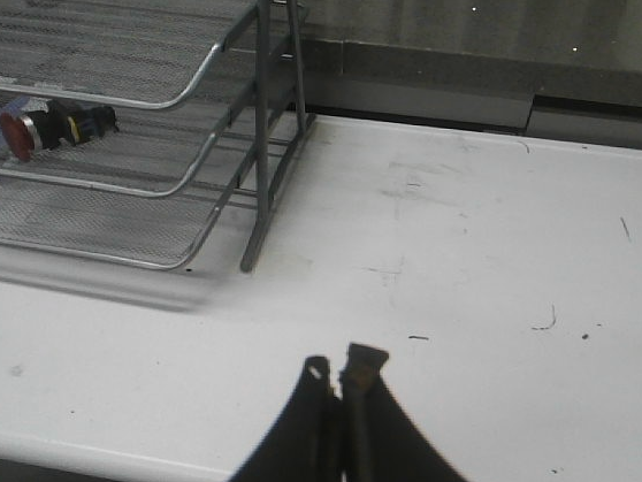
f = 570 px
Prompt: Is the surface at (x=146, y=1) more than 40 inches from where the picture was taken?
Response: no

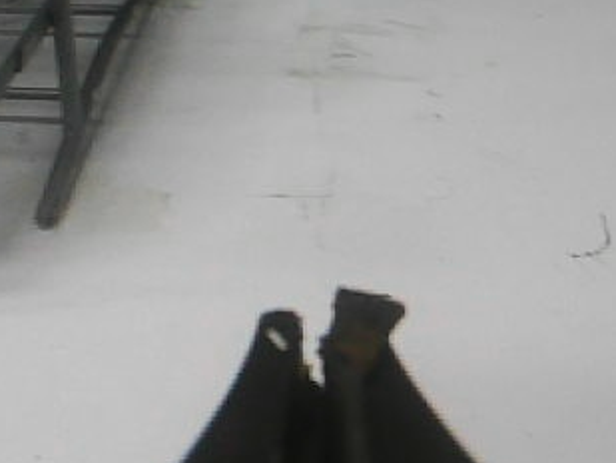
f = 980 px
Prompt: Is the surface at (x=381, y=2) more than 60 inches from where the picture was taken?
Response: no

